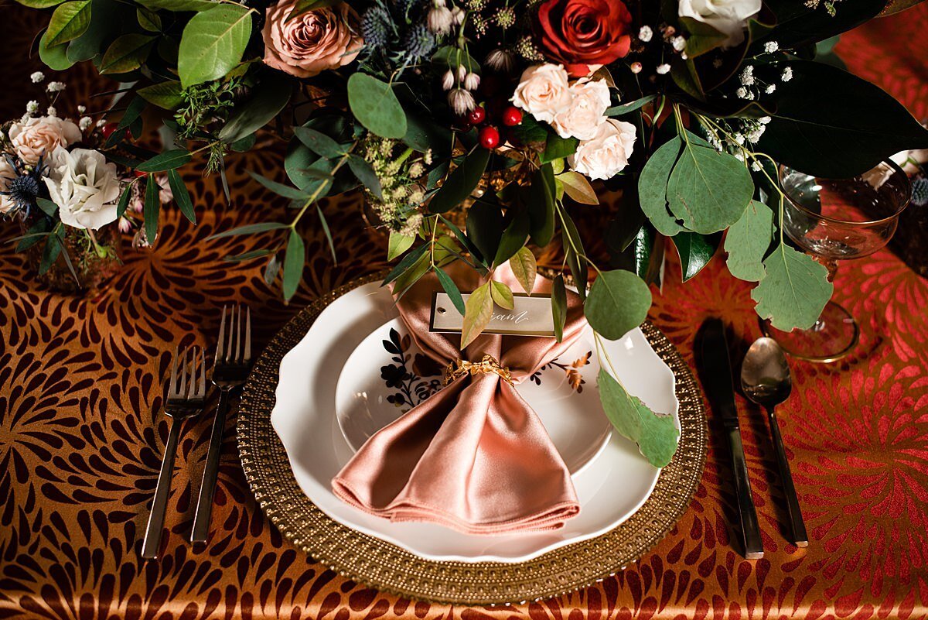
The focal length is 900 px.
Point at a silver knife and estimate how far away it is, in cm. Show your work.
Position in the image: (731, 428)
Endpoints: (709, 320), (755, 558)
Size in the image = sqrt((755 - 709)^2 + (558 - 320)^2) = 242 px
Physical size: about 18.0 cm
Distance = focal length * physical size / size in the image = 900 * 18.0 / 242 = 66.9 cm
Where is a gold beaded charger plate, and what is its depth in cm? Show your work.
Position in the image: (456, 574)
Endpoints: (245, 474), (676, 518)
Size in the image = sqrt((676 - 245)^2 + (518 - 474)^2) = 433 px
Physical size: about 28.1 cm
Distance = focal length * physical size / size in the image = 900 * 28.1 / 433 = 58.4 cm
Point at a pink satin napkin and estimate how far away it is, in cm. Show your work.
Position in the image: (468, 434)
Endpoints: (441, 523), (506, 264)
Size in the image = sqrt((506 - 441)^2 + (523 - 264)^2) = 267 px
Physical size: about 17.6 cm
Distance = focal length * physical size / size in the image = 900 * 17.6 / 267 = 59.3 cm
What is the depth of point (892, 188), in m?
0.703
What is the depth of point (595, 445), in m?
0.616
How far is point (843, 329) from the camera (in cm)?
73.6
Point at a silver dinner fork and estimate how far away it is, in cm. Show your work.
Position in the image: (226, 381)
Endpoints: (198, 541), (240, 307)
Size in the image = sqrt((240 - 198)^2 + (541 - 307)^2) = 238 px
Physical size: about 17.6 cm
Distance = focal length * physical size / size in the image = 900 * 17.6 / 238 = 66.6 cm
